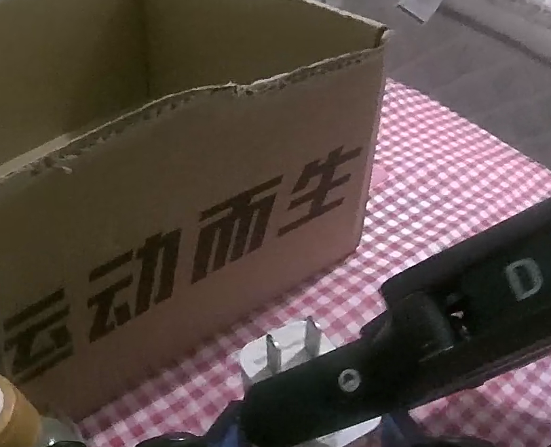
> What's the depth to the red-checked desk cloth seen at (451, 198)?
~27.5 cm
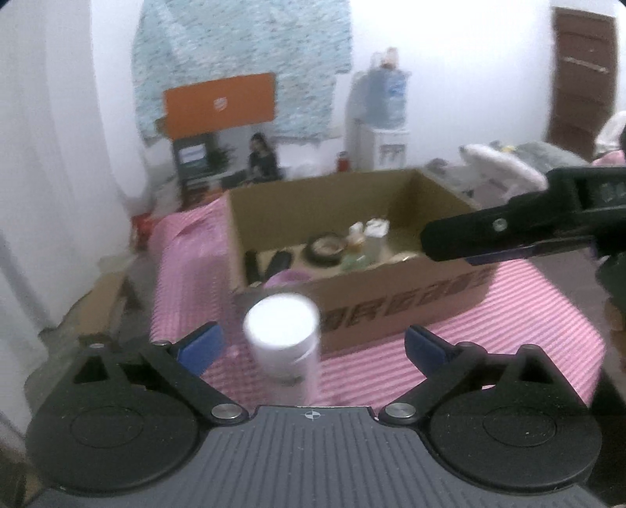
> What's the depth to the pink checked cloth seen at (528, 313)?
~32.0 cm
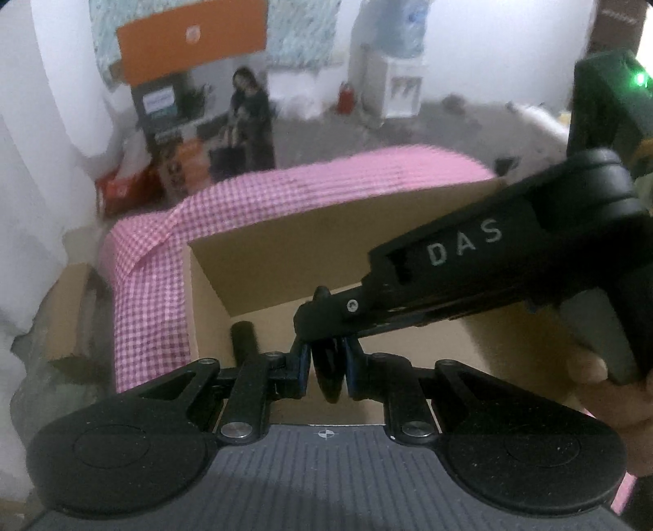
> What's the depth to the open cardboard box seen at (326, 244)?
~26.0 cm
